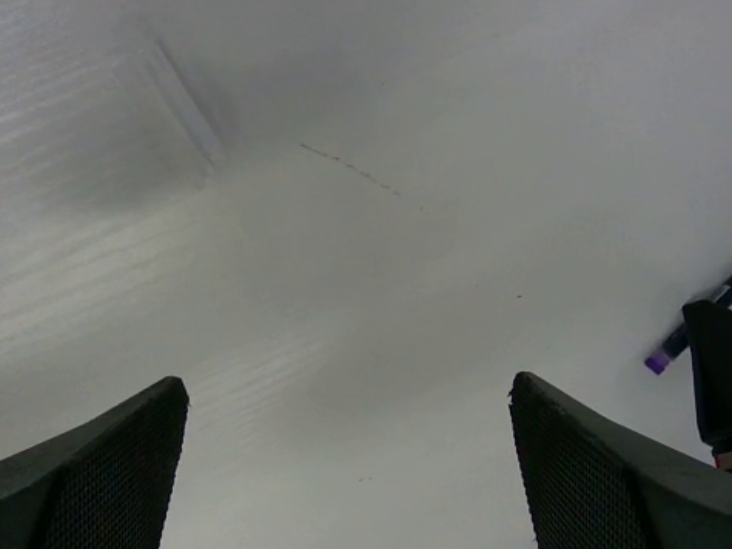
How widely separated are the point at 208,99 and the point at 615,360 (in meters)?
0.240

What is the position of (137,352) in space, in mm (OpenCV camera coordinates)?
(-83, 28, 215)

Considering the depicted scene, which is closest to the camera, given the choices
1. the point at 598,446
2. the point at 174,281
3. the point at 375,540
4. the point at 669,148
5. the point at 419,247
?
the point at 598,446

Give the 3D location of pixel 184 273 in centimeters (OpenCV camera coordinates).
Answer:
(-6.3, 0.0, 20.9)

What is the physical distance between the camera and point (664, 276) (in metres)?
0.299

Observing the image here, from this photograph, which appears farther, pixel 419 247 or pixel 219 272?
pixel 419 247

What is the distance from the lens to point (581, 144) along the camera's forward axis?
0.808 feet

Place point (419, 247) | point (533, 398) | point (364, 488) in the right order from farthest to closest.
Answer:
point (364, 488) > point (419, 247) > point (533, 398)

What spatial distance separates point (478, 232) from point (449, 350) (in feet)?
0.185

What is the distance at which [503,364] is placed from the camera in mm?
286

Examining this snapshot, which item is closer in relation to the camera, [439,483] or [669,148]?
[669,148]

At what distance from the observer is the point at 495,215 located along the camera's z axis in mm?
246

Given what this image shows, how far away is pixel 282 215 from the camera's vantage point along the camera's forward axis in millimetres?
213

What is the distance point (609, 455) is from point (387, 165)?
0.483 ft

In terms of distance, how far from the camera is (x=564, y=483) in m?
0.109

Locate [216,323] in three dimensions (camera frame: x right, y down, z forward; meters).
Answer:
(-0.055, 0.018, 0.222)

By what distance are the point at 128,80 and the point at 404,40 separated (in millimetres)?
88

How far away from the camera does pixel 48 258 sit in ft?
0.623

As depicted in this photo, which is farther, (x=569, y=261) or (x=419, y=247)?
(x=569, y=261)

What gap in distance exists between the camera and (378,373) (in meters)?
0.261

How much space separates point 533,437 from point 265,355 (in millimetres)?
132

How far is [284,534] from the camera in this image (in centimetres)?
28.4

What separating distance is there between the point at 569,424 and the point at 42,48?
16.5cm
